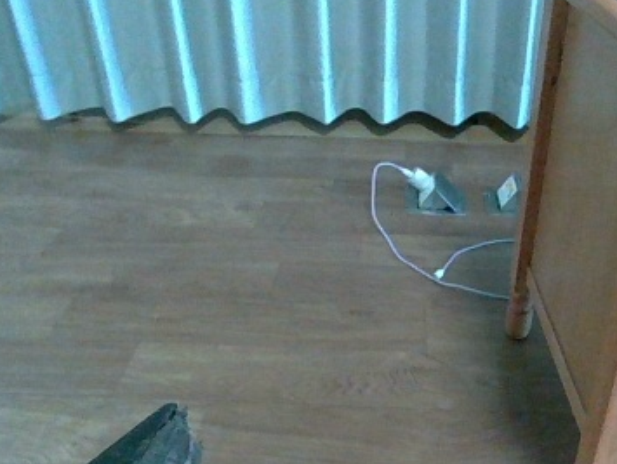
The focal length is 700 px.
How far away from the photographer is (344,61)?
66.44 inches

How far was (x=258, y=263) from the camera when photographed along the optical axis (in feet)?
3.99

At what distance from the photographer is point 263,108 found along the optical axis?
1766 mm

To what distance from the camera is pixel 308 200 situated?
143.1 cm

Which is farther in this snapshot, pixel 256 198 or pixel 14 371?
pixel 256 198

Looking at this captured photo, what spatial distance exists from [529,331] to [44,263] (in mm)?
821

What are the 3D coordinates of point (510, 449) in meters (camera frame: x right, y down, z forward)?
(0.239, 0.259, 0.786)

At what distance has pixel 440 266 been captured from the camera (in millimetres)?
1171

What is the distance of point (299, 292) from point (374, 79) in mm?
751

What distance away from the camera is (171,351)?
3.290ft

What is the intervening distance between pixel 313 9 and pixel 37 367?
0.99 m

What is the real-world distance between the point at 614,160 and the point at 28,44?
1494 millimetres

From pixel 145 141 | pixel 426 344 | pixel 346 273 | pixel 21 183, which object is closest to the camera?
pixel 426 344

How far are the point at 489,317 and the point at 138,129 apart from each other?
3.745 ft

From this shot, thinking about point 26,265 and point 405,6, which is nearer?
point 26,265

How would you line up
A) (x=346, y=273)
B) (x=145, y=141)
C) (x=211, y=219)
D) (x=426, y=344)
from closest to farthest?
1. (x=426, y=344)
2. (x=346, y=273)
3. (x=211, y=219)
4. (x=145, y=141)

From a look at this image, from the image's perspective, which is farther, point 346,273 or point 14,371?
point 346,273

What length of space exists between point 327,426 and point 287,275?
0.37m

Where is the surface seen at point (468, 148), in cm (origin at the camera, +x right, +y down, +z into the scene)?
(38.7, -20.1, 166.4)

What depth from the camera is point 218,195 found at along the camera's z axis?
1.47 m

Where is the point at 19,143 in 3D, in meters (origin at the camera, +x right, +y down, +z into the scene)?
(-0.680, -0.206, 1.781)

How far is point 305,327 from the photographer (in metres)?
1.04

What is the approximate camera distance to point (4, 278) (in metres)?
1.21
